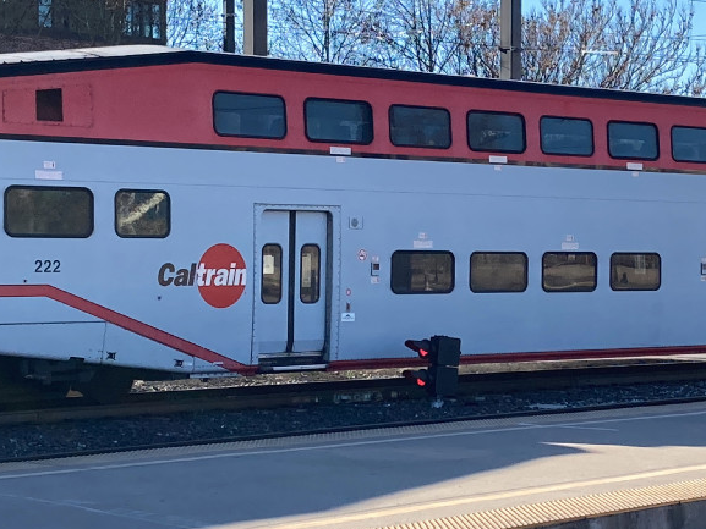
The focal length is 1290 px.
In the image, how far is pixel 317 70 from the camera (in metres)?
15.6

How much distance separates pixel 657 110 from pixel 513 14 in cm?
819

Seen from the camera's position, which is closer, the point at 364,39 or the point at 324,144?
the point at 324,144

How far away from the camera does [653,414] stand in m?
14.7

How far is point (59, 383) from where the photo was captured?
14646 millimetres

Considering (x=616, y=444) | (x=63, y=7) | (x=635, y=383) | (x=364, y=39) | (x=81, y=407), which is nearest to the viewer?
(x=616, y=444)

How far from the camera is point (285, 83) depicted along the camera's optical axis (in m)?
15.4

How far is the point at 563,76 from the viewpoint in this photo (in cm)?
3867

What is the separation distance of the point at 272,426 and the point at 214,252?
7.21 ft

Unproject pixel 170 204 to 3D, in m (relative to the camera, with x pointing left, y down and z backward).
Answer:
(2.06, -0.68, -14.62)

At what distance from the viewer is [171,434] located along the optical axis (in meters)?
13.6

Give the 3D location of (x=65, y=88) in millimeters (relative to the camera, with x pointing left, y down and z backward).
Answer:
(3091, -1896, -13918)

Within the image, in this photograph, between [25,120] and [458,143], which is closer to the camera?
[25,120]

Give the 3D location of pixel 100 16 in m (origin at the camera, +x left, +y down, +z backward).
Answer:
(8.14, -8.03, -41.71)

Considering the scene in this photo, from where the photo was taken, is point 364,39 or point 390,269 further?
point 364,39

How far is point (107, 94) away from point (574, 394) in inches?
289

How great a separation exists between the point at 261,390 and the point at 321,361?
3.35 ft

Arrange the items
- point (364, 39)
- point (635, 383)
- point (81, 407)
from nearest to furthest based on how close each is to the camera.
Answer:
point (81, 407)
point (635, 383)
point (364, 39)

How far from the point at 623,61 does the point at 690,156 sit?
68.8 feet

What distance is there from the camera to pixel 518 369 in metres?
20.8

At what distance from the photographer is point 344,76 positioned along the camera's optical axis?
1582 cm

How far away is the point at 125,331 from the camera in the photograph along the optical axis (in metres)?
14.3

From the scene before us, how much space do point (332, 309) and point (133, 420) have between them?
287cm
